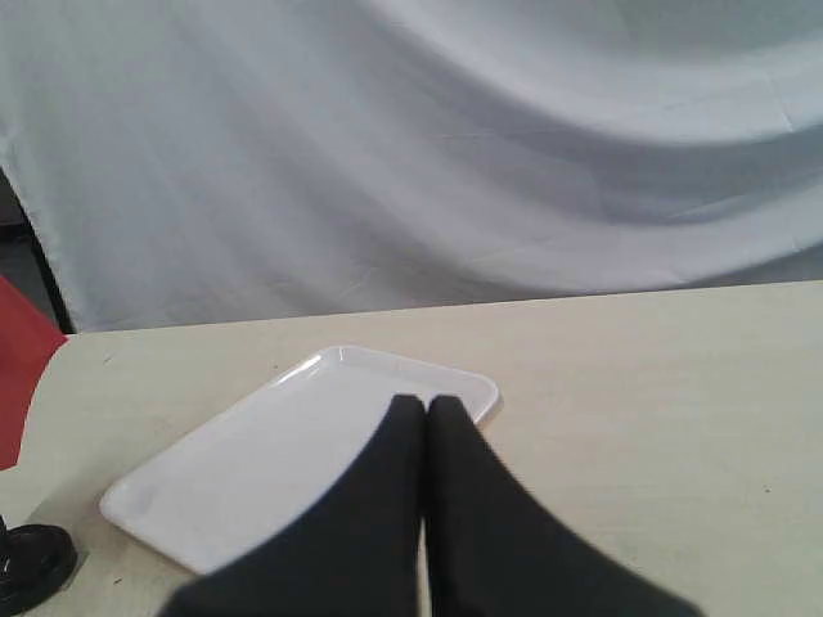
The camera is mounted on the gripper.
claw alignment to the white tray located at <241, 476>	12.2 centimetres left; 22.2 centimetres down.
fingers to the white tray located at <241, 476> forward along the gripper's axis	28.9 centimetres.
